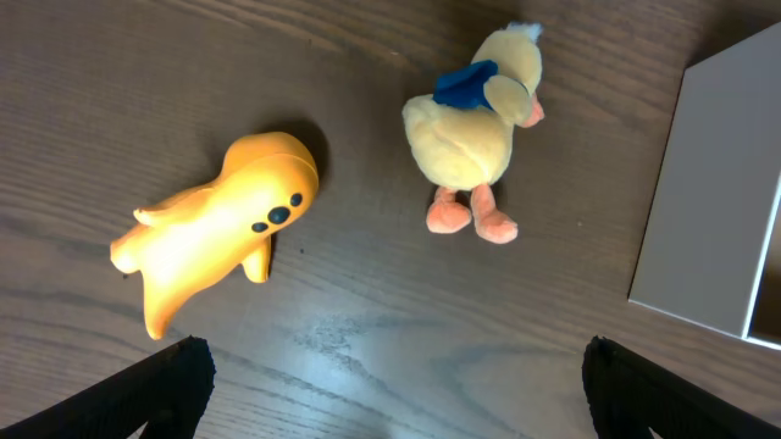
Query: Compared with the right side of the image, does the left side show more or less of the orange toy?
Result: more
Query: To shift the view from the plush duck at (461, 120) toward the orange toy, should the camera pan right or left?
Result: left
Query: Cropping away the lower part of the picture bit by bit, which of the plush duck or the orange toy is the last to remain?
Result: the plush duck
